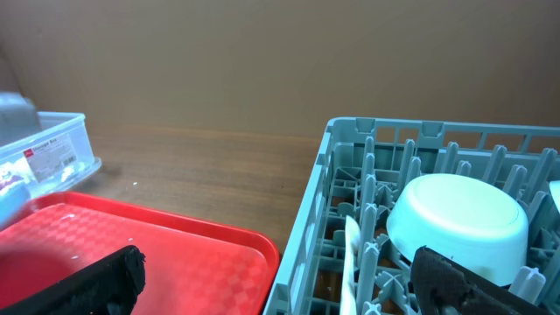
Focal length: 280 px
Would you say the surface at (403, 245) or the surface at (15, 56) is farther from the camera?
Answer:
surface at (15, 56)
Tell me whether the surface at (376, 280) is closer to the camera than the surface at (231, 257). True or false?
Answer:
True.
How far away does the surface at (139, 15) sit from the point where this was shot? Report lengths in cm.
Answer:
62.1
